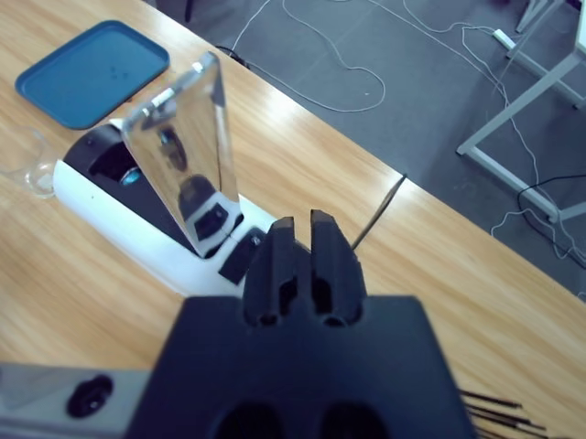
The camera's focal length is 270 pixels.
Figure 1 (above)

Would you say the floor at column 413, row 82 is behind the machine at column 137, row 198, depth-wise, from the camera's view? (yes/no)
yes
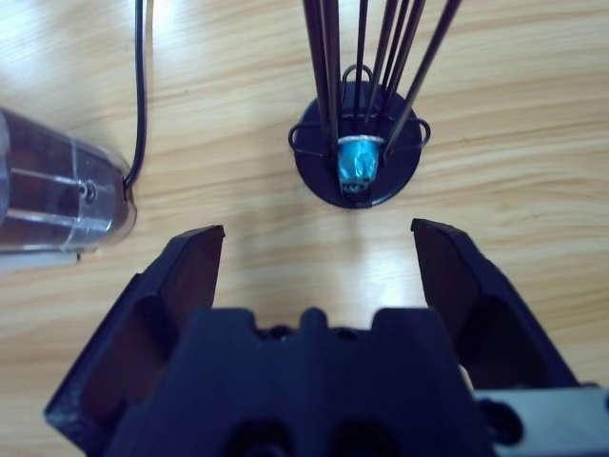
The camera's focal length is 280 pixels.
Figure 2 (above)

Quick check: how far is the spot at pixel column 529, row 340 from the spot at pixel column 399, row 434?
0.04 m
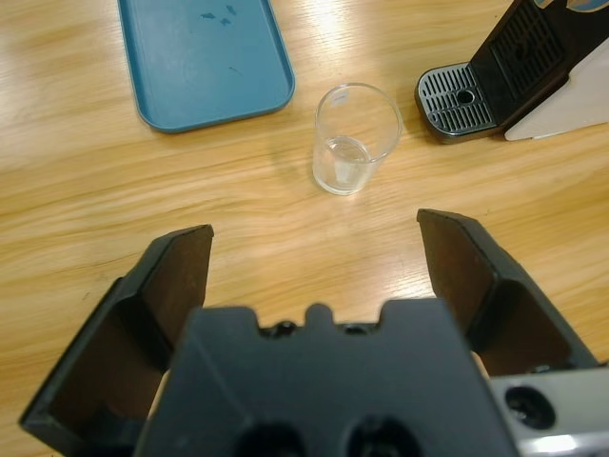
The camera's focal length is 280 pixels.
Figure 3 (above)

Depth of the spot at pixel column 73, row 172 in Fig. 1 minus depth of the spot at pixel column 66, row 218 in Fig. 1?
-0.19 m
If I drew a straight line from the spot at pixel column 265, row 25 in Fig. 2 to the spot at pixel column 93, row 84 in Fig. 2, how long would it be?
0.18 m
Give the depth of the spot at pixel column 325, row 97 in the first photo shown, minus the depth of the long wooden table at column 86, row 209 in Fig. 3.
1.31 m
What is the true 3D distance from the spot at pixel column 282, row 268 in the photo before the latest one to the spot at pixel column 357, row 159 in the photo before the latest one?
0.12 m
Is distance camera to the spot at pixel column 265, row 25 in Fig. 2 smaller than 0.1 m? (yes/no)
no
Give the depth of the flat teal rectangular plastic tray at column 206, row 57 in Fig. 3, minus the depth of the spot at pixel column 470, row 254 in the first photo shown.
-0.21 m
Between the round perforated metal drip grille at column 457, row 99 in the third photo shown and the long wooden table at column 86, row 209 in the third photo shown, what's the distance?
0.41 m
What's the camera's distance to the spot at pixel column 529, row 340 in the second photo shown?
0.06 m
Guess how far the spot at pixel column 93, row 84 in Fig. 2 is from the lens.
0.28 m
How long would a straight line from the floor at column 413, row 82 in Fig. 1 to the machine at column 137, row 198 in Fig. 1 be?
2.03 m
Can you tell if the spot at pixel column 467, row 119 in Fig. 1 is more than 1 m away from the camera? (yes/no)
yes
